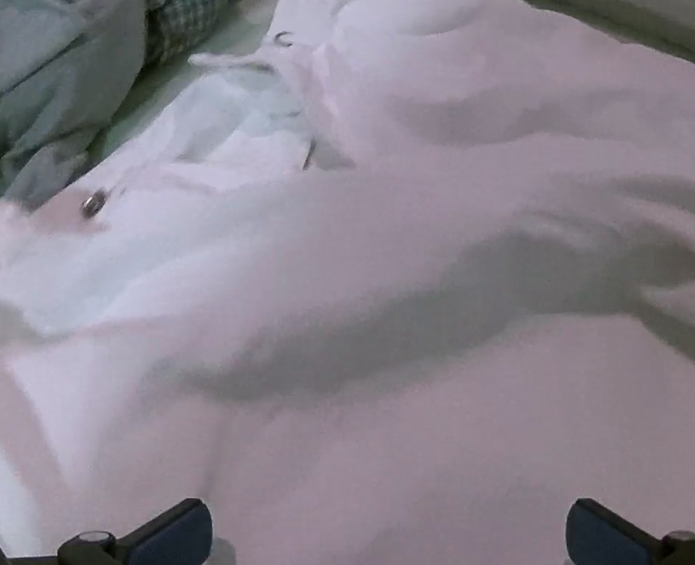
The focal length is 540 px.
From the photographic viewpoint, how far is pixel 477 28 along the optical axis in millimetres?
367

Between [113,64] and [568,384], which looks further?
[113,64]

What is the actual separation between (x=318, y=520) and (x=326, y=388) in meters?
0.051

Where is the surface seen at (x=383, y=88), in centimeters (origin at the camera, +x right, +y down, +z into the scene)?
(2.1, -12.8, 33.7)

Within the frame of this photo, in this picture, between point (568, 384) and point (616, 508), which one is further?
point (568, 384)

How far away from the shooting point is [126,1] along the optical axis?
305 mm

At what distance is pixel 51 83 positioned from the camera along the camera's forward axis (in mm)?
274

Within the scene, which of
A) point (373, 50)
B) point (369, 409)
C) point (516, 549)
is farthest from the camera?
point (373, 50)

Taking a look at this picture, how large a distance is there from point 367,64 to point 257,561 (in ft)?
1.041

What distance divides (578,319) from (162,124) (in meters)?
0.274

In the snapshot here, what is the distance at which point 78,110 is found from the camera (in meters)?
0.296

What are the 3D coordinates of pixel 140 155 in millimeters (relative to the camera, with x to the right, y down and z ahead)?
(-130, -84, 316)

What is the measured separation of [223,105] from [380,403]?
20.9 centimetres

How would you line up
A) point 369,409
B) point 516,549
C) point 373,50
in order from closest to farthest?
point 516,549 < point 369,409 < point 373,50

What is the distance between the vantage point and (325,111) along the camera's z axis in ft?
1.056

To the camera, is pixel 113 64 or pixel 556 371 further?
pixel 113 64

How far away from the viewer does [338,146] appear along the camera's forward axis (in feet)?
0.987

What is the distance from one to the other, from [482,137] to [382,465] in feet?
0.654

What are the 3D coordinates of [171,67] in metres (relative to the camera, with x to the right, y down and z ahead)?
(-0.140, -0.174, 0.390)

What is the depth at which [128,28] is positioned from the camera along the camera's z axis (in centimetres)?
30.9

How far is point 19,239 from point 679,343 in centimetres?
30.9

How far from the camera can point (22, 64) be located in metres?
0.257

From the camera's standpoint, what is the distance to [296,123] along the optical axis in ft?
1.048
